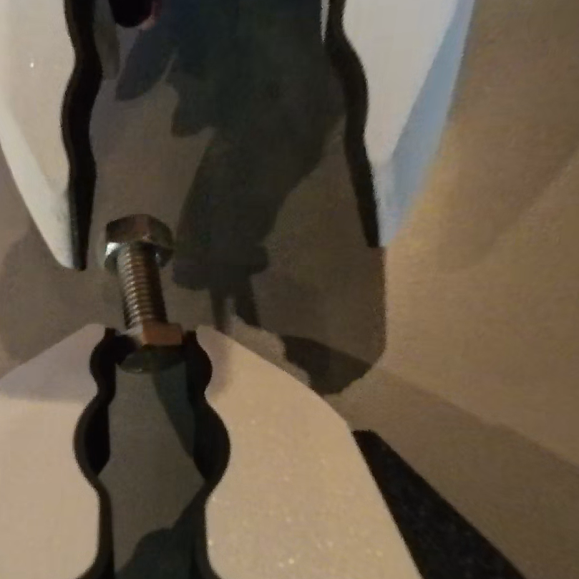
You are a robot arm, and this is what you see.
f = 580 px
camera depth of pixel (300, 153) (meters)	0.184
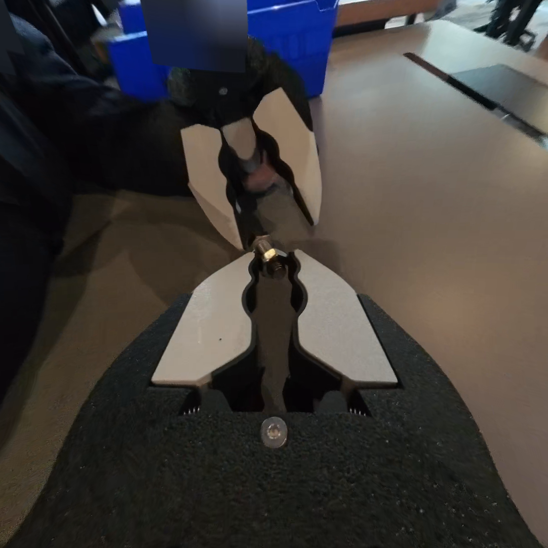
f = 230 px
camera depth of pixel (533, 355) (meters)	0.152
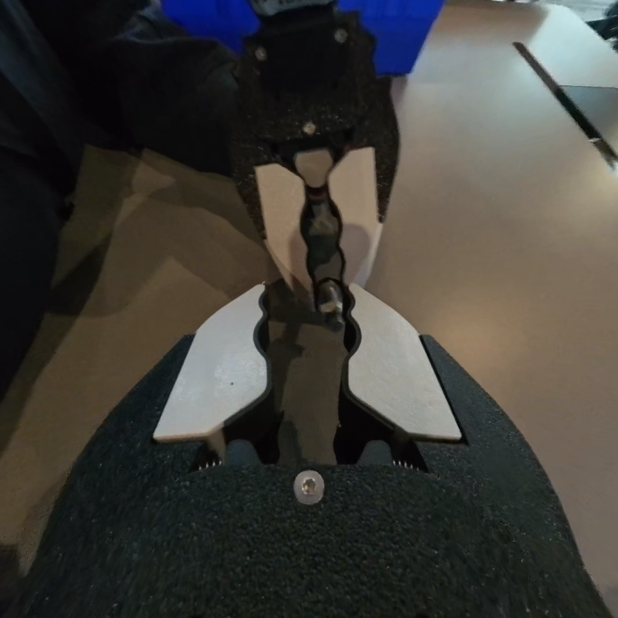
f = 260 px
camera depth of pixel (271, 323) (meters)	0.184
